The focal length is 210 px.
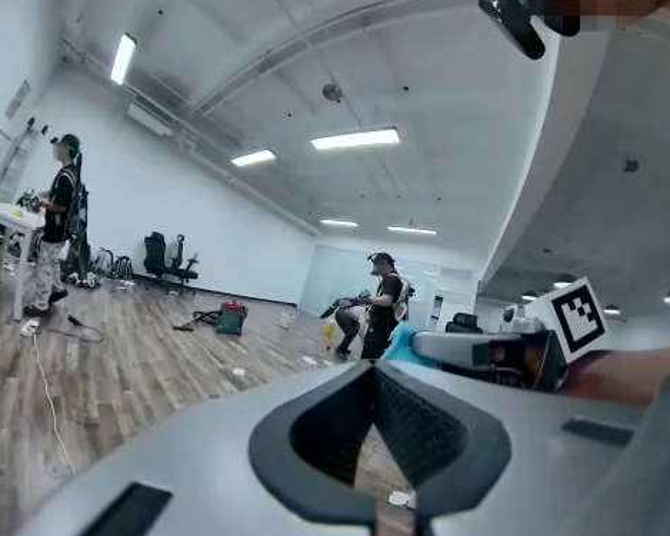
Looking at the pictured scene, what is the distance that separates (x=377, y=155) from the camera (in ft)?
12.181

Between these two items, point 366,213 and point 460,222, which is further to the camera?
point 366,213

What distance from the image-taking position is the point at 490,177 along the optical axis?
311.4 centimetres

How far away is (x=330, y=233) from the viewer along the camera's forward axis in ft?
24.032

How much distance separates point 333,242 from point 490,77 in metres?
6.104

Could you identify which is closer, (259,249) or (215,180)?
(215,180)

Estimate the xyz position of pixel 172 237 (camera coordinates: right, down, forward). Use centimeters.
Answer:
(-359.9, -60.6, 425.3)

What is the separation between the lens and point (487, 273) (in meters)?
4.076

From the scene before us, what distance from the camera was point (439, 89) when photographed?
1.965 metres

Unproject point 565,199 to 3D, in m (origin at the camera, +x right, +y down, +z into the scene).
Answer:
(3.911, -1.148, 2.361)

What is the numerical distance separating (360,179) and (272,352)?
4064 mm

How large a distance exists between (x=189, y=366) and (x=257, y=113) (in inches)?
158.10

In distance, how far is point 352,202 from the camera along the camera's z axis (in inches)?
243.23

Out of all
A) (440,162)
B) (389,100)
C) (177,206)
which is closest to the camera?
(389,100)

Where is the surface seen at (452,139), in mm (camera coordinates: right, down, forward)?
(1772, -2005, 2700)

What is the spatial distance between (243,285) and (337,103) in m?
5.026

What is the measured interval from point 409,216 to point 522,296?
446.2cm

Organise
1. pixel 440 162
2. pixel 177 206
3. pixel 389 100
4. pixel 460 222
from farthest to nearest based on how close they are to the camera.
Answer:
pixel 460 222, pixel 177 206, pixel 440 162, pixel 389 100

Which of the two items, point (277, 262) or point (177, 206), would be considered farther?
point (277, 262)

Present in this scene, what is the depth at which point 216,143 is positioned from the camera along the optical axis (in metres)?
3.864

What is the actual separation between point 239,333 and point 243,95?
3865mm

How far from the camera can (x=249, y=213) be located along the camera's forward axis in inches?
223.52

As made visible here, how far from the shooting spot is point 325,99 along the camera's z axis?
2.733 metres
